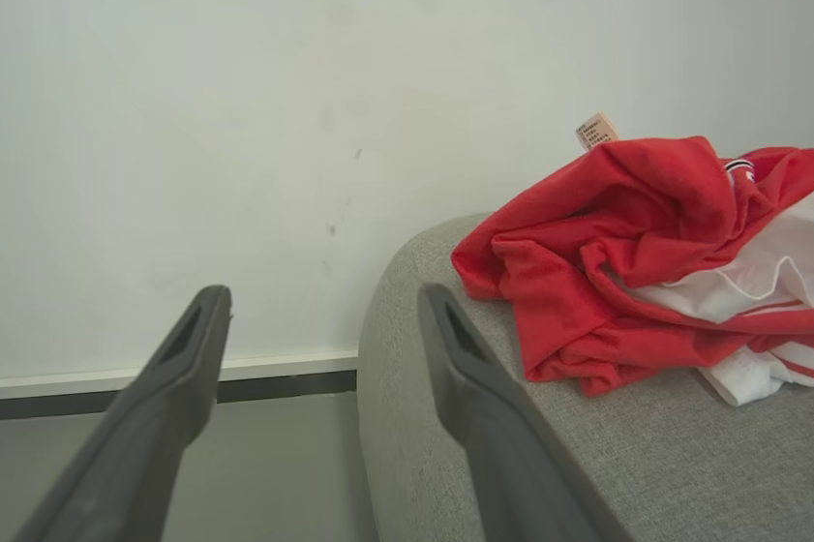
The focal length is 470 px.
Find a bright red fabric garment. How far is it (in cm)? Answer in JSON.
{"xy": [644, 217], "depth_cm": 20.5}
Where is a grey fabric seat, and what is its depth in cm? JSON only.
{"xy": [786, 495], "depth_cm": 16.4}
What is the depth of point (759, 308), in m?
0.182
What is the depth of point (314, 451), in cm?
58.8
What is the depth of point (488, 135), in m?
0.497
